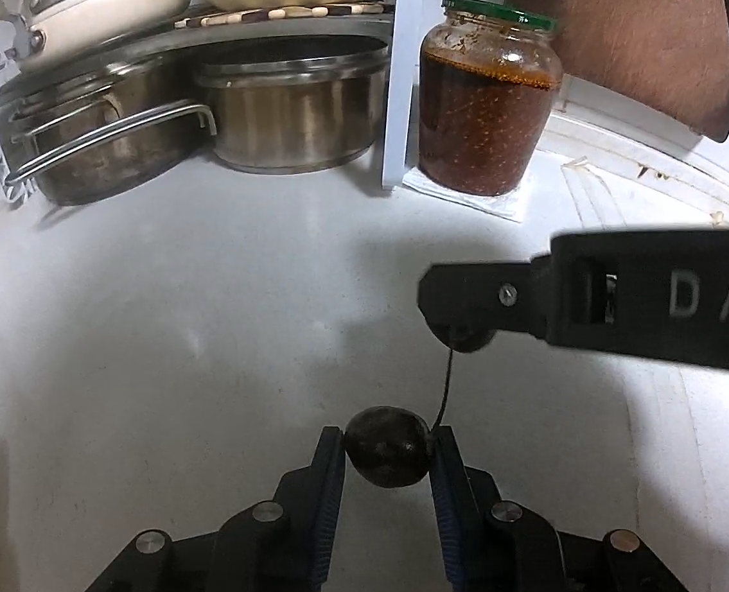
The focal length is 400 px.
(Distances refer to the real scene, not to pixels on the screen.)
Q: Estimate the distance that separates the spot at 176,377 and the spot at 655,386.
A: Taking depth into account, the spot at 176,377 and the spot at 655,386 are 9.7 inches apart.
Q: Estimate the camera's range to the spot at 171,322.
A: The spot at 171,322 lies at roughly 7.4 inches from the camera.
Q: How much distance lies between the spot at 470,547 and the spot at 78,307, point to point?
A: The straight-line distance between the spot at 470,547 and the spot at 78,307 is 9.5 inches.
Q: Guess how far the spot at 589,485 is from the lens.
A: Measured from the camera, the spot at 589,485 is 5.2 inches away.
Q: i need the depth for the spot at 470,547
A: Seen from the camera, the spot at 470,547 lies at a depth of 2.5 inches.
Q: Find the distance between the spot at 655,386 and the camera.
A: From where the picture was taken, the spot at 655,386 is about 6.6 inches away.
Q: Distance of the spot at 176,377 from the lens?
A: The distance from the camera to the spot at 176,377 comes out to 6.5 inches.
